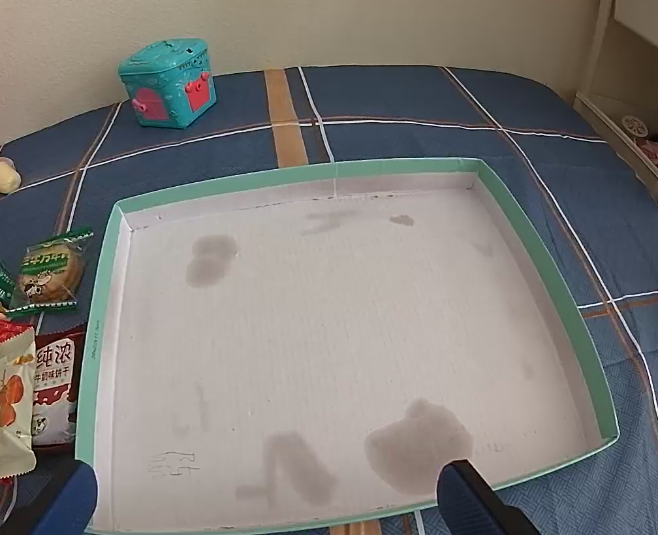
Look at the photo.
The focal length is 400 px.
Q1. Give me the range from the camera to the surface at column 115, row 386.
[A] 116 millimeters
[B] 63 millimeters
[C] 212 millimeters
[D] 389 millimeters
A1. [C] 212 millimeters

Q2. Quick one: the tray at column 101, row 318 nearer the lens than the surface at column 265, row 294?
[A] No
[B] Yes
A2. [B] Yes

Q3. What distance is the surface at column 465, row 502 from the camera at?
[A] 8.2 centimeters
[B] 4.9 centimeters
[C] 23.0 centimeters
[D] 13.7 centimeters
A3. [A] 8.2 centimeters

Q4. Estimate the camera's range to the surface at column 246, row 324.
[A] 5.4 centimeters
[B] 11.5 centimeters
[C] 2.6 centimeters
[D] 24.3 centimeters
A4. [D] 24.3 centimeters

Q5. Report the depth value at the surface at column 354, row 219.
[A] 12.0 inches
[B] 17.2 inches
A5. [A] 12.0 inches

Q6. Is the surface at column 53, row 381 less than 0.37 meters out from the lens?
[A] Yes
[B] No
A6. [A] Yes

